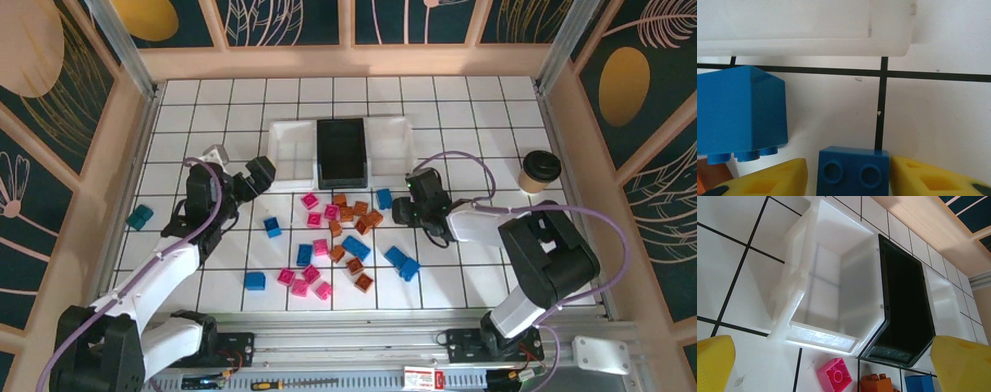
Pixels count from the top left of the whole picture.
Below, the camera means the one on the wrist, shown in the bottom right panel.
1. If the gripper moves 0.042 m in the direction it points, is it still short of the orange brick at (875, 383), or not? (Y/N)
Y.
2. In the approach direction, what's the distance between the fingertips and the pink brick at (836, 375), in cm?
About 9.2 cm.
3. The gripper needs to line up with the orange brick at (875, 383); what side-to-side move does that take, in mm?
59 mm right.
